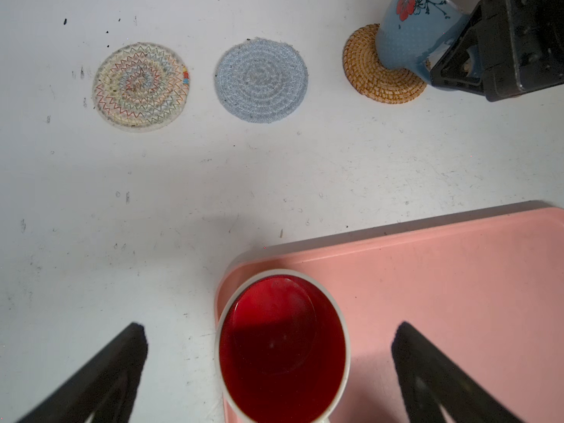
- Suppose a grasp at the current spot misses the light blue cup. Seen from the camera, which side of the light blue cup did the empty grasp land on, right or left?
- Left
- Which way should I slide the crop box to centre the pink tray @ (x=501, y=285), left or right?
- Right
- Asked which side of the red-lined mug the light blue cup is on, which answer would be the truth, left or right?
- Right
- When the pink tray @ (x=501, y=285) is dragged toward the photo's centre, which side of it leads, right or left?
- Left
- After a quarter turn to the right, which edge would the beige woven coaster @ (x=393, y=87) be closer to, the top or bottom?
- Bottom
